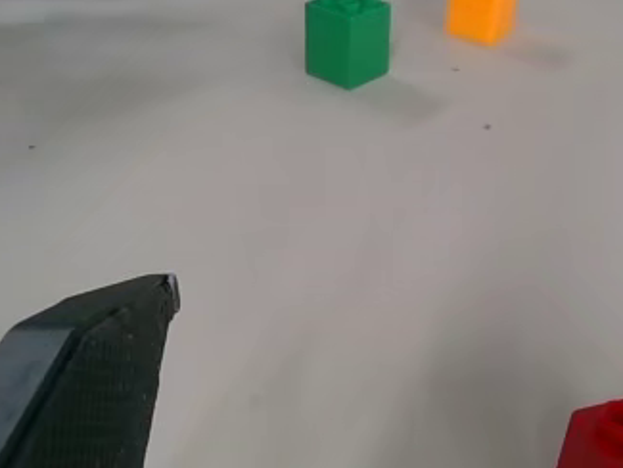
### Find the real distance, not the image one, between the point at <386, 234> and the point at <399, 187>.
approx 1.4 inches

### Could you work out the distance between the point at <48, 440> and the point at <401, 307>?
Roughly 7.2 inches.

### Distance of the point at <399, 187> from the lens?
The point at <399, 187> sits about 11.9 inches away.

### What's the depth of the point at <48, 440> in this frame?
Around 2.7 inches.

### More than 14 inches between the camera and the point at <577, 275>? Yes or no?
no

### What distance is the point at <282, 121> from the camera at?
Estimated at 13.8 inches.

### Checking: how far is the point at <401, 307> from my camera right now?
The depth is 9.6 inches.

